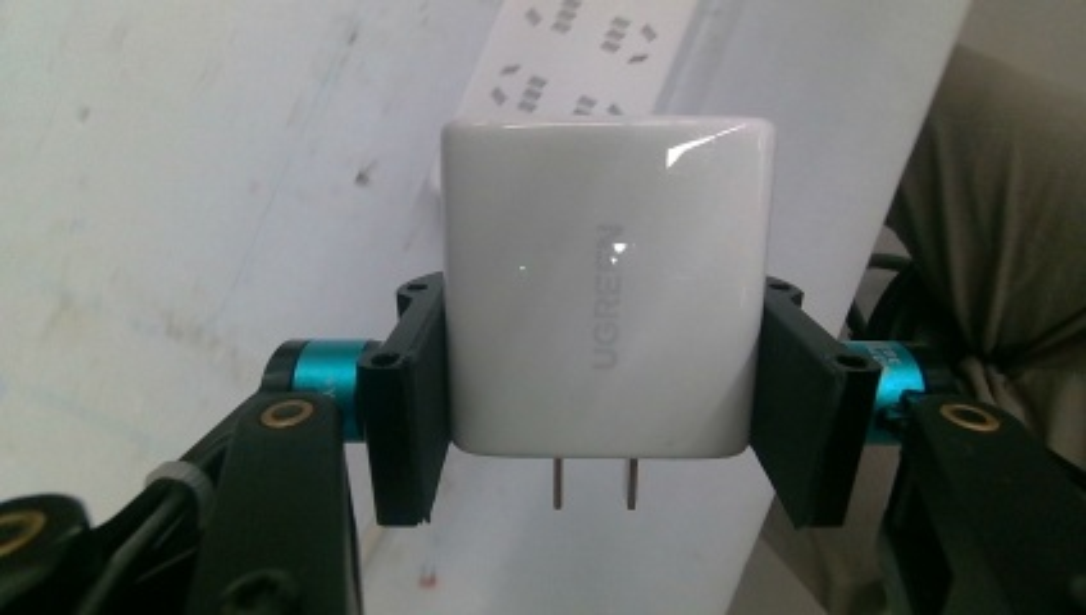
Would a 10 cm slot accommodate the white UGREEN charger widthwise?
Yes.
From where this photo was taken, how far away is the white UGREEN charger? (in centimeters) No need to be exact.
8 cm.
